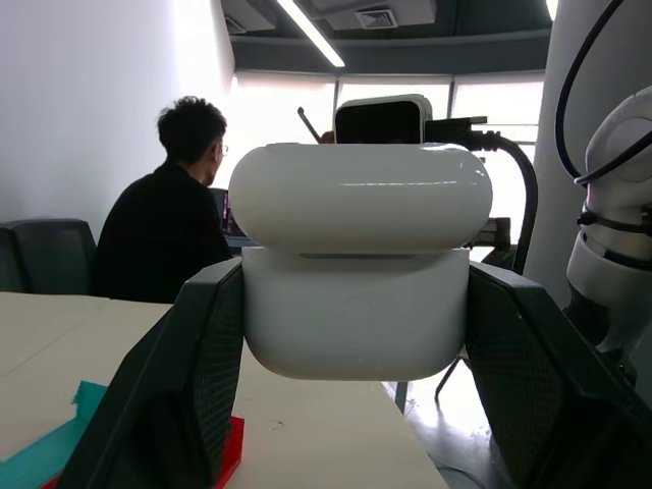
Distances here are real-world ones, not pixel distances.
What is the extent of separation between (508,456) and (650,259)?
270mm

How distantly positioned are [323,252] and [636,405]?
0.187 ft

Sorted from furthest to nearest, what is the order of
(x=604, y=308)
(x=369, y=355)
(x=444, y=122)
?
(x=604, y=308) → (x=444, y=122) → (x=369, y=355)

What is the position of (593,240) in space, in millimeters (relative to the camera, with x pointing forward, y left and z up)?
(292, -197, 4)

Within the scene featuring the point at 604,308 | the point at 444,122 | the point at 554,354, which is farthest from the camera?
the point at 604,308

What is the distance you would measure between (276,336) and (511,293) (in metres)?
0.048

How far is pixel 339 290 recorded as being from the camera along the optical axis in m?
0.086

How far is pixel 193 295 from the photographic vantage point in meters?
0.075

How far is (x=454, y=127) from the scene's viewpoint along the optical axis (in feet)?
0.696

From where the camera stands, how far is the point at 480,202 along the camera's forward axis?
0.252 feet

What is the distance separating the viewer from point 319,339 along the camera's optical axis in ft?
0.282

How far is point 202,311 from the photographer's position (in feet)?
0.232

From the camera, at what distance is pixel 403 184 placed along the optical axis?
0.076 meters

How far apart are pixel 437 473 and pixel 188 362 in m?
0.316

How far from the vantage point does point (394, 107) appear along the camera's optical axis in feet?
0.684

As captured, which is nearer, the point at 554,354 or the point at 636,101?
the point at 554,354

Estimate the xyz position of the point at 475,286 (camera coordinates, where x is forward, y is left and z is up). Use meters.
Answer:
(0.088, -0.033, -0.009)

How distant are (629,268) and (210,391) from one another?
1.021ft

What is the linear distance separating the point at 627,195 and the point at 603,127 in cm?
5.1

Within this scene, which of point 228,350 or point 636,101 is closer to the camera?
point 228,350

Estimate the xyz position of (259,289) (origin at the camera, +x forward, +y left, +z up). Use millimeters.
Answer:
(89, 14, -10)

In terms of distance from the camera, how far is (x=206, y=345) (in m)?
0.066

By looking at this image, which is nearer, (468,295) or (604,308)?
(468,295)
